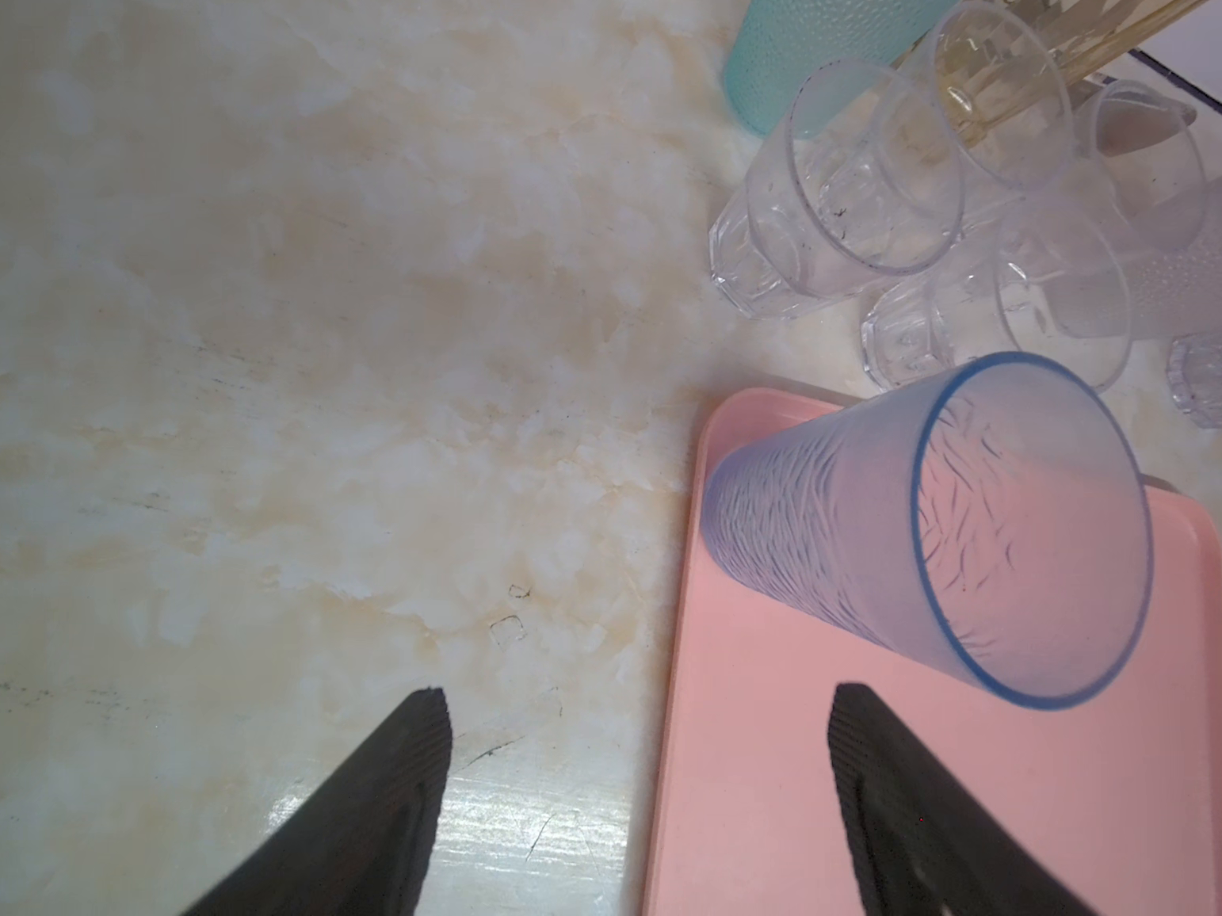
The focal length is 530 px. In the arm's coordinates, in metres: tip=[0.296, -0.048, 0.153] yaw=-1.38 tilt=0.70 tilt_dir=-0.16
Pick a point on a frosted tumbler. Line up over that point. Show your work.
Frosted tumbler: pixel (941, 517)
Going straight down, the gripper lands at: (536, 607)
Gap right in the image: about 0.144 m
Gap up in the image: about 0.034 m
Image right, in the arm's axes = (cos(yaw), sin(yaw)) = (cos(-1.38), sin(-1.38)) = (0.190, -0.982)
Image up, in the arm's axes = (-sin(yaw), cos(yaw)) = (0.982, 0.190)
Move = gap right * image right + gap up * image up = 0.144 * (0.190, -0.982) + 0.034 * (0.982, 0.190) = (0.061, -0.135) m
New position = tip + move = (0.296, -0.048) + (0.061, -0.135) = (0.357, -0.183) m
Distance to move = sqrt(0.061^2 + (-0.135)^2) = 0.148 m
Lined up to begin with (within 0.02 m)? 0.148 >= 0.02, so no
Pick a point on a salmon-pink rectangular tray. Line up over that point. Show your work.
Salmon-pink rectangular tray: pixel (1105, 782)
Going straight down, the gripper lands at: (536, 607)
Gap right in the image: about 0.333 m
Gap up in the image: about -0.107 m
Image right, in the arm's axes = (cos(yaw), sin(yaw)) = (cos(-1.38), sin(-1.38)) = (0.190, -0.982)
Image up, in the arm's axes = (-sin(yaw), cos(yaw)) = (0.982, 0.190)
Move = gap right * image right + gap up * image up = 0.333 * (0.190, -0.982) + (-0.107) * (0.982, 0.190) = (-0.042, -0.347) m
New position = tip + move = (0.296, -0.048) + (-0.042, -0.347) = (0.254, -0.395) m
Distance to move = sqrt((-0.042)^2 + (-0.347)^2) = 0.350 m
Lined up to begin with (within 0.02 m)? 0.350 >= 0.02, so no
